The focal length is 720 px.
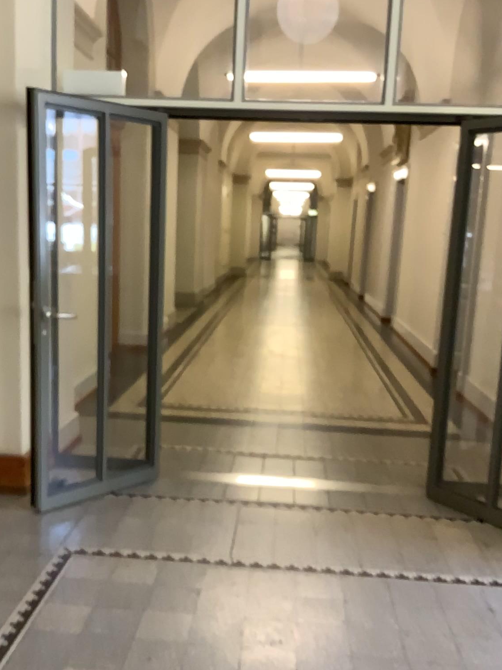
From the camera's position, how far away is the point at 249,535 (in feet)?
11.7

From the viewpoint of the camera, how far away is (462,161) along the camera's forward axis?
3.89 meters

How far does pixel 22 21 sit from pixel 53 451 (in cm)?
225

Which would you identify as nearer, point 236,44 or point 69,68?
point 236,44

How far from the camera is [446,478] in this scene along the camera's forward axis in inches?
172

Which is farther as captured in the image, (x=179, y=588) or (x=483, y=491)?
(x=483, y=491)

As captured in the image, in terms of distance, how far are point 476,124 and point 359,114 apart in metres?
0.62

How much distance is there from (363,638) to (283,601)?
1.22 feet

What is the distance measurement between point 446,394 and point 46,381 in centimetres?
222

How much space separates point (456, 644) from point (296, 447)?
7.60ft

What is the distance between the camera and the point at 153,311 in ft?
14.1

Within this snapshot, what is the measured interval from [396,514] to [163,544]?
4.31 feet

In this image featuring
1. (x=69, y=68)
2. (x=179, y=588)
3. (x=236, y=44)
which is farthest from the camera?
(x=69, y=68)

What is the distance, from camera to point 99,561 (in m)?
3.21

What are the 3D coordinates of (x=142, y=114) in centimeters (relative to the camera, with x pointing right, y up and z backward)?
(-59, 120, -394)

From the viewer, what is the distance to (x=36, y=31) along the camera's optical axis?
3780 mm

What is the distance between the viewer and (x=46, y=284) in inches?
137

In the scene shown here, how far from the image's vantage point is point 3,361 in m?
3.87

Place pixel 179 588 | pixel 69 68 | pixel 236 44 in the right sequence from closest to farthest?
pixel 179 588, pixel 236 44, pixel 69 68

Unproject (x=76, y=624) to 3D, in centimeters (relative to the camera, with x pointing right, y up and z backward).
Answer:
(-66, -110, -269)

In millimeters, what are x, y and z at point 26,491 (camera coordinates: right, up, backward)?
(-1206, -840, -3818)

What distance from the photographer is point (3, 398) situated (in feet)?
12.8
